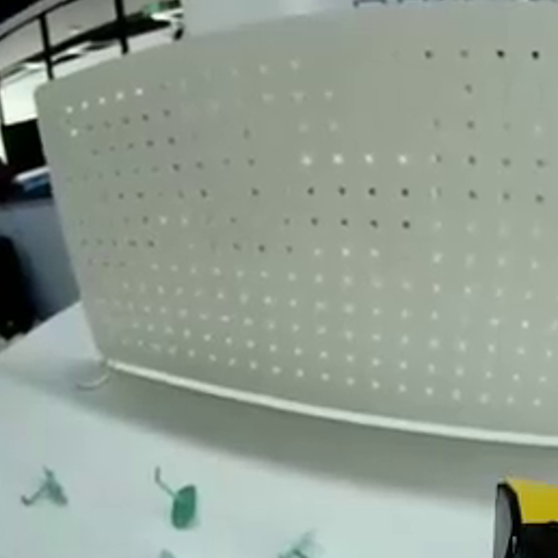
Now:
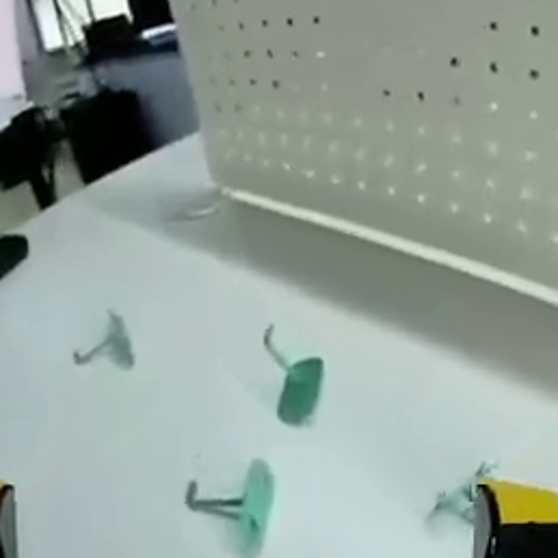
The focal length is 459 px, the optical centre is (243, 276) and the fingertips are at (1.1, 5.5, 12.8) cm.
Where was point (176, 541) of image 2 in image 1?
out of view
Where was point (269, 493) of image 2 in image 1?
out of view
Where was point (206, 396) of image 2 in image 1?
[122, 518]
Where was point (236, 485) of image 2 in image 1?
out of view
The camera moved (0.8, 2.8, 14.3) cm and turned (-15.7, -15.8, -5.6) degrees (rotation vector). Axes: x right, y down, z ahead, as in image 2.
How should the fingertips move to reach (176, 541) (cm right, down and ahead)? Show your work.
In image 1: out of view, so can't triangulate
Depth by eye ≈ 19.2 cm
Right of the camera ≈ -3.2 cm
Down from the camera ≈ 12.7 cm
Offset = (right, down, depth) − fingertips = (-3.2, 12.7, 19.2) − (1.1, 5.5, 12.8) = (-4.3, 7.2, 6.4) cm
If I closed now, would that point be between the fingertips? no
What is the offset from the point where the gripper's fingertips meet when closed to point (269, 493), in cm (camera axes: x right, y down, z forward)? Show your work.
In image 1: out of view, so can't triangulate
Depth by eye ≈ 20.1 cm
Right of the camera ≈ 1.2 cm
Down from the camera ≈ 10.3 cm
Offset = (right, down, depth) − fingertips = (1.2, 10.3, 20.1) − (1.1, 5.5, 12.8) = (0.1, 4.8, 7.3) cm
If I closed now, would that point be between the fingertips? no
